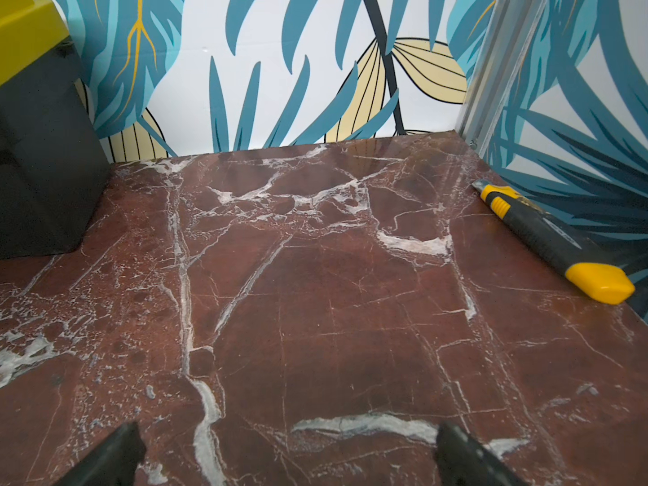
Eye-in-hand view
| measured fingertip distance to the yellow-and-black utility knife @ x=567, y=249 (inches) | 10.4 |
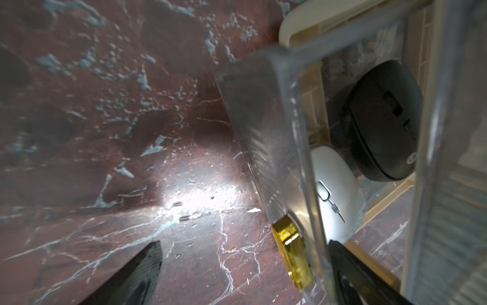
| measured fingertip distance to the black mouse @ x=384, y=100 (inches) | 5.6 |
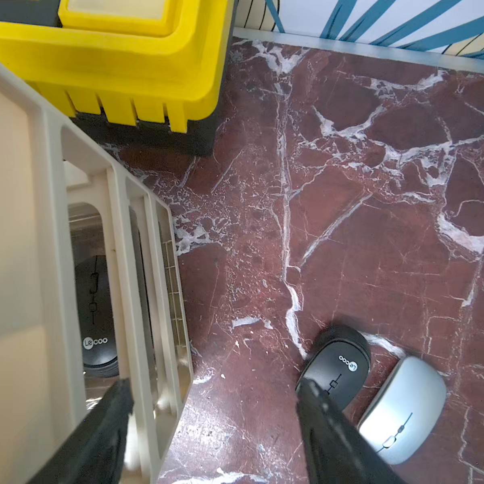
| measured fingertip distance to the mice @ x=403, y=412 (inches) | 12.2 |
